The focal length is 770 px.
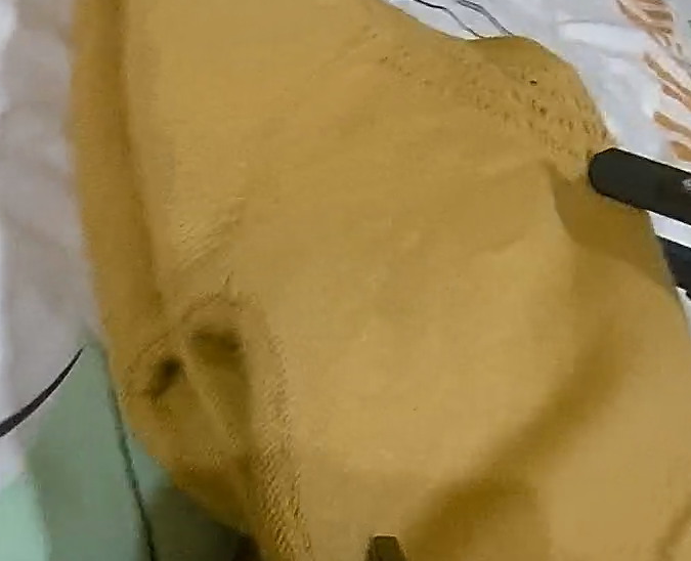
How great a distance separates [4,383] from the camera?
0.403 ft

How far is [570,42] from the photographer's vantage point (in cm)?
40.4

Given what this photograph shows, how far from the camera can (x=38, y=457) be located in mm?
120

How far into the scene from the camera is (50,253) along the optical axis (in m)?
0.140

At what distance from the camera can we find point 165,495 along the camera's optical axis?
0.127m

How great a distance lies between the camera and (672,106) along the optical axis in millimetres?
467

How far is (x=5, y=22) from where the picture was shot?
0.164m

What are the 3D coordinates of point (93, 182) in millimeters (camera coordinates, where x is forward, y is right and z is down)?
(143, -49, -20)

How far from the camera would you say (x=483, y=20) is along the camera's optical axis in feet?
1.099

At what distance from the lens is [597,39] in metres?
0.439
